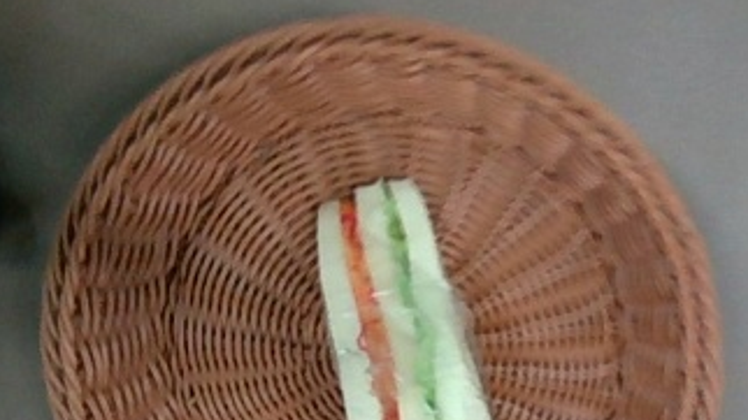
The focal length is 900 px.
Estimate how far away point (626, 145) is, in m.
0.384
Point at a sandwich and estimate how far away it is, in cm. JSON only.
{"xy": [405, 360], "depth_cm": 37.7}
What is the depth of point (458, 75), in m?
0.382
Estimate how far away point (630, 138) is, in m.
0.382
